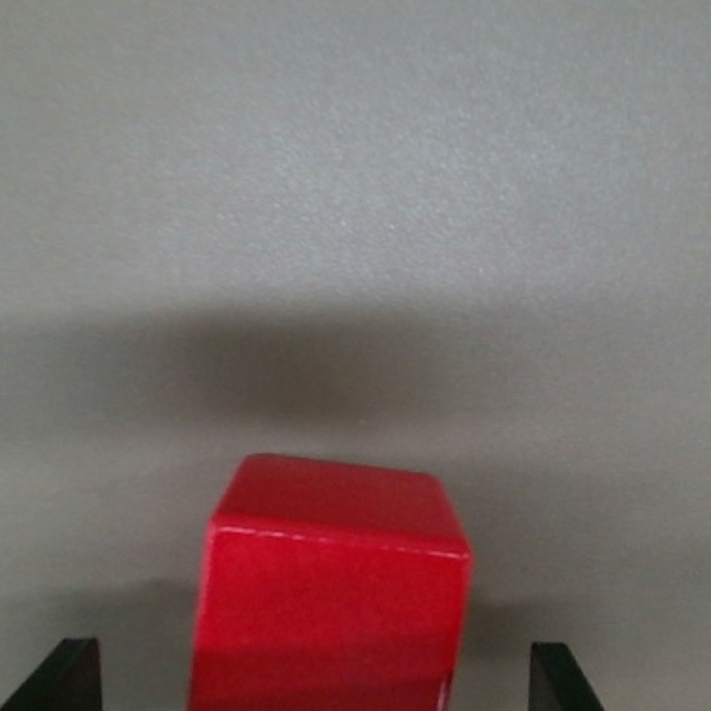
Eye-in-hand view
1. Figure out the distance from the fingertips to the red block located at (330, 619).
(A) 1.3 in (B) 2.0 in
A
